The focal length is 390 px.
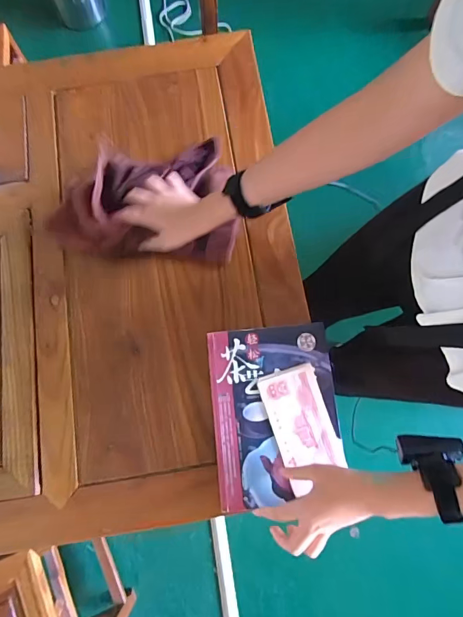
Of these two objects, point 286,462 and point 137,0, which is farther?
point 137,0

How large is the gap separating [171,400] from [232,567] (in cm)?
96.9

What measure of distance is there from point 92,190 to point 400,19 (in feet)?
6.10

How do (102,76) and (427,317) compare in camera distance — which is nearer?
(427,317)

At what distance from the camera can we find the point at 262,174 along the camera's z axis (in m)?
0.45

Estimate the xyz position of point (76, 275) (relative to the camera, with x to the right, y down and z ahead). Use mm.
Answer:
(-236, -50, 587)

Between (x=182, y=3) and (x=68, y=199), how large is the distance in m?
1.57

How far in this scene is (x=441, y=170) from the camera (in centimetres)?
46.8

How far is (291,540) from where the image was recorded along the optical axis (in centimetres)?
47.4

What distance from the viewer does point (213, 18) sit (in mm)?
1425

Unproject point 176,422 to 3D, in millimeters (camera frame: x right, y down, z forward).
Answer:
(-78, 161, 546)

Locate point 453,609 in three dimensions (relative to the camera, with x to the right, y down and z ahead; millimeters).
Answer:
(787, 1066, 1367)

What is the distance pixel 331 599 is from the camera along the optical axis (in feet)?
4.29

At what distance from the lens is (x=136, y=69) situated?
69.8cm

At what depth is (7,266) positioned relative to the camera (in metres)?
0.60

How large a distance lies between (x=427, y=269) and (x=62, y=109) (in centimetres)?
64.1

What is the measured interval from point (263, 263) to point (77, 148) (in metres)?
0.39

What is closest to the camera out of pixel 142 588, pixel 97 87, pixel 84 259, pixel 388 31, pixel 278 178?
pixel 278 178

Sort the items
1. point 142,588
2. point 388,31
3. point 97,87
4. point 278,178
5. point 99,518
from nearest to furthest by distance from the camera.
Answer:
point 278,178 < point 99,518 < point 97,87 < point 142,588 < point 388,31

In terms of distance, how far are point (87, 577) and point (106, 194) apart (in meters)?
1.17

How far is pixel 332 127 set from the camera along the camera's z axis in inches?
15.03

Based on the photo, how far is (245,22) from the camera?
204.0 cm
